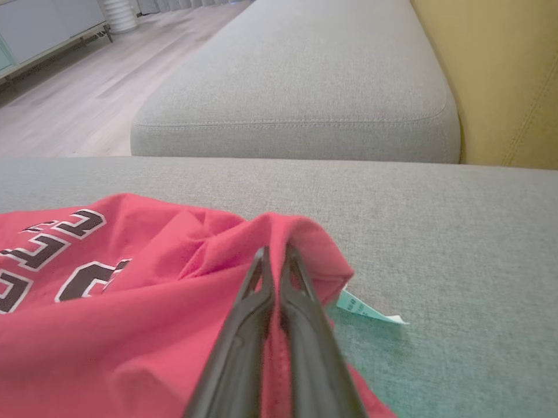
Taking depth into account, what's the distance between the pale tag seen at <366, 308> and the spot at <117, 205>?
18.8 cm
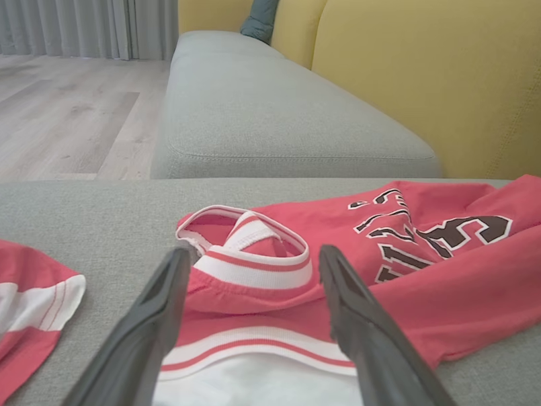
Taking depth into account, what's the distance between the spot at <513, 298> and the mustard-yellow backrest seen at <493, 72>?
54.6 cm
